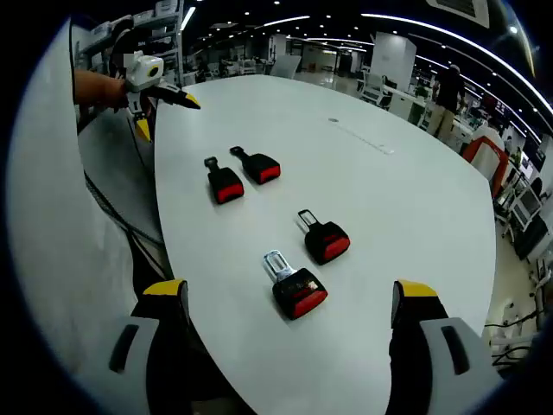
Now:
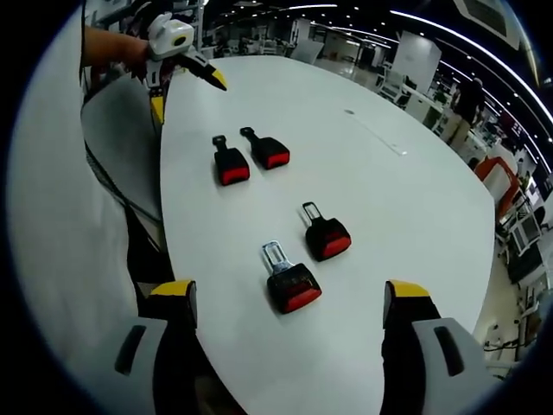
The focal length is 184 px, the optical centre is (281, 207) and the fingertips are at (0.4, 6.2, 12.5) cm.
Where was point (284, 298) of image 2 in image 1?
[290, 304]
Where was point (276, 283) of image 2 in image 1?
[281, 290]
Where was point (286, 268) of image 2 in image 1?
[289, 274]
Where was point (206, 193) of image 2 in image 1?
[204, 212]
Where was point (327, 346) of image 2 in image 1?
[339, 345]
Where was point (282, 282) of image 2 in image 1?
[288, 288]
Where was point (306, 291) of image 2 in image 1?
[312, 294]
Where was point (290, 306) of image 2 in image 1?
[297, 310]
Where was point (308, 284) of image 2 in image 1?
[313, 287]
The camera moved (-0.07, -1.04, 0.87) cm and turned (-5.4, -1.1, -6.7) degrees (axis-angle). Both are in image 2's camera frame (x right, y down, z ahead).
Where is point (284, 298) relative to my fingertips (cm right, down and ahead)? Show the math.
Match in image 1: (290, 304)
Lens distortion: small
With the camera's turn undone = (290, 304) rotated by (5.4, 1.1, 6.7) degrees = (283, 283)
Disparity in y = 283 - 298 = -15 px
Pixels from centre = 283 - 207 = 76 px
Depth = (focal length * move down - pixels from centre * move ahead) / disparity = (184 * (-1.04) - 76 * 0.87) / (-15) = (-191.36 - 66.12) / (-15) = -257.48 / (-15) = 17.2 cm
Right of the camera ~ 0.3 cm
Down from the camera ~ 9.5 cm
Offset = (right, down, depth) - fingertips = (0.3, 9.5, 17.2) - (0.4, 6.2, 12.5) = (-0.1, 3.3, 4.7) cm
Would closing now pinch that exact spot? no
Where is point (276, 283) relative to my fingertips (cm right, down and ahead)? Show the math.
Match in image 1: (281, 290)
Lens distortion: small
With the camera's turn undone = (281, 290) rotated by (5.4, 1.1, 6.7) degrees = (276, 270)
Disparity in y = 270 - 283 = -13 px
Pixels from centre = 270 - 207 = 63 px
Depth = (focal length * move down - pixels from centre * move ahead) / disparity = (184 * (-1.04) - 63 * 0.87) / (-13) = (-191.36 - 54.81) / (-13) = -246.17 / (-13) = 18.9 cm
Right of the camera ~ -0.6 cm
Down from the camera ~ 8.3 cm
Offset = (right, down, depth) - fingertips = (-0.6, 8.3, 18.9) - (0.4, 6.2, 12.5) = (-1.0, 2.1, 6.4) cm
Would closing now pinch that exact spot? no
